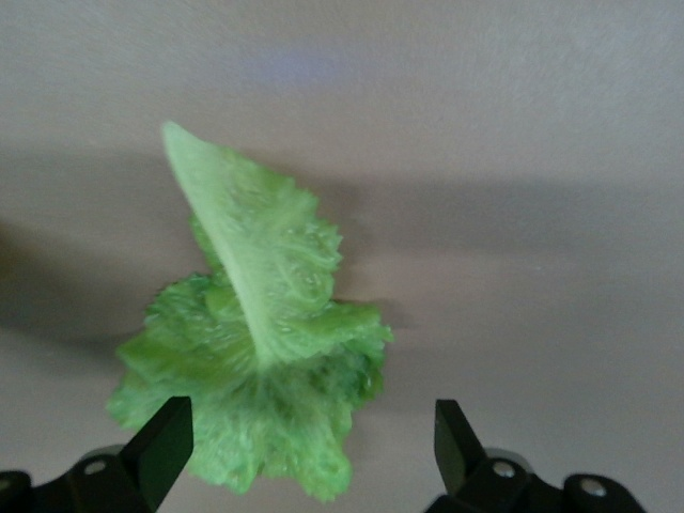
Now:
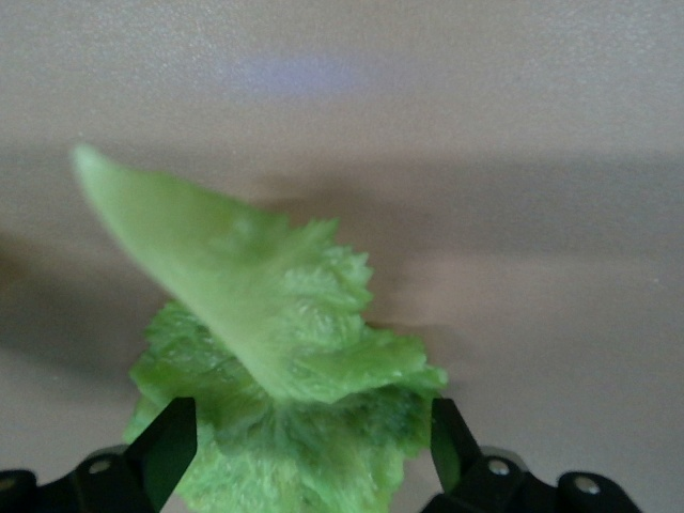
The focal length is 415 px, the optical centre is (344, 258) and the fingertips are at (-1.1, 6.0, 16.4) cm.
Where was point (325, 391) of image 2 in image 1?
[304, 344]
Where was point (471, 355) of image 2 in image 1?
[410, 323]
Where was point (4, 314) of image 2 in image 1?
[6, 297]
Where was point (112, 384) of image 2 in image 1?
[103, 358]
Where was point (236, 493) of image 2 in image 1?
[213, 446]
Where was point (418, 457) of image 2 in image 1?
[363, 410]
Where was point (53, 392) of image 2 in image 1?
[47, 368]
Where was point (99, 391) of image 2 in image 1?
[91, 366]
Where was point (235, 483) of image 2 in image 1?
[212, 439]
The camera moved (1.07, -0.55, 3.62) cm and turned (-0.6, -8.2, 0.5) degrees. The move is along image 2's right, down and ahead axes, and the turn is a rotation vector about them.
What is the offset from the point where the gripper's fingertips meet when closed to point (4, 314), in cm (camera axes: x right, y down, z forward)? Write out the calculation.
Same point in image 1: (6, 297)
Lens distortion: small
With the camera's turn undone = (6, 297) rotated by (0.6, 8.2, -0.5) degrees = (96, 292)
Parallax in x = 96 - 4 = 92 px
Pixels from centre = 96 - 344 = -248 px
Depth = (focal length · move right - pixels from centre · move ahead) / parallax = (415 · 1.07 - (-248) · 3.62) / 92 = (444.05 - (-897.76)) / 92 = 1341.81 / 92 = 14.6 cm
Right of the camera = (x - centre x) · depth / focal length = (4 - 344) · 14.6 / 415 = -12.0 cm
Down from the camera = (y - centre y) · depth / focal length = (314 - 258) · 14.6 / 415 = 2.0 cm
Offset = (right, down, depth) - fingertips = (-12.0, 2.0, 14.6) - (-1.1, 6.0, 16.4) = (-10.9, -4.0, -1.8) cm
Is that point where the fingertips would close? no
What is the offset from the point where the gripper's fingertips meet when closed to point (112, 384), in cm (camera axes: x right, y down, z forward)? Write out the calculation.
Same point in image 1: (103, 358)
Lens distortion: small
With the camera's turn undone = (103, 358) rotated by (0.6, 8.2, -0.5) degrees = (178, 349)
Parallax in x = 178 - 112 = 66 px
Pixels from centre = 178 - 344 = -166 px
Depth = (focal length · move right - pixels from centre · move ahead) / parallax = (415 · 1.07 - (-166) · 3.62) / 66 = (444.05 - (-600.92)) / 66 = 1044.97 / 66 = 15.8 cm
Right of the camera = (x - centre x) · depth / focal length = (112 - 344) · 15.8 / 415 = -8.8 cm
Down from the camera = (y - centre y) · depth / focal length = (384 - 258) · 15.8 / 415 = 4.8 cm
Offset = (right, down, depth) - fingertips = (-8.8, 4.8, 15.8) - (-1.1, 6.0, 16.4) = (-7.7, -1.2, -0.6) cm
Is that point where the fingertips would close? no
